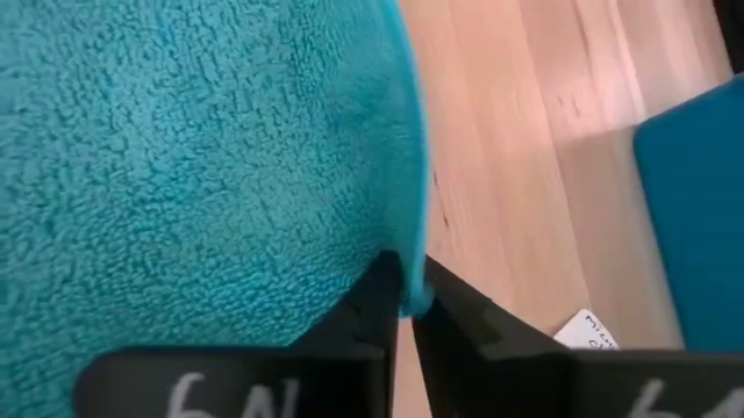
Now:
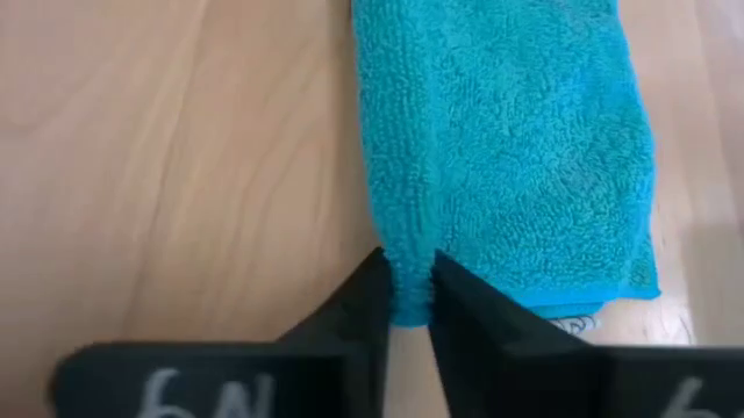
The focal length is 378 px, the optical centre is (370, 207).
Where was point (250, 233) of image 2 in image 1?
out of view
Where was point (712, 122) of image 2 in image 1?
[518, 45]
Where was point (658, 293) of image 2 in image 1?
hidden
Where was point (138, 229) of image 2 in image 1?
out of view
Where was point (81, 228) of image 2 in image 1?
out of view
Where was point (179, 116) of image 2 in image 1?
out of view
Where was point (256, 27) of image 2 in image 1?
out of view
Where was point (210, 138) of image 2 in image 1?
out of view
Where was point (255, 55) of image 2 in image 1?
out of view
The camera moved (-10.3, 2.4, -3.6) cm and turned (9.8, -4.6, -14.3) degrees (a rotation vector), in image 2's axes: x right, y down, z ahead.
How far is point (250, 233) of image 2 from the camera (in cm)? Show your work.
In image 1: out of view, so can't triangulate
Estimated depth ≈ 9.7 cm
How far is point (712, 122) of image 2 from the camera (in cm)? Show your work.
In image 1: (518, 45)
Lens distortion: small
With the camera's turn undone = (518, 45) rotated by (-9.8, 4.6, 14.3) degrees = (573, 156)
Parallax in x = 573 − 712 = -139 px
Pixels from centre = 573 − 370 = 203 px
Depth = (focal length × move right − pixels from centre × move ahead) ÷ parallax = (378 × (-10.3) − 203 × (-3.6)) ÷ (-139) = (-3893.4 − (-730.8)) ÷ (-139) = -3162.6 ÷ (-139) = 22.8 cm
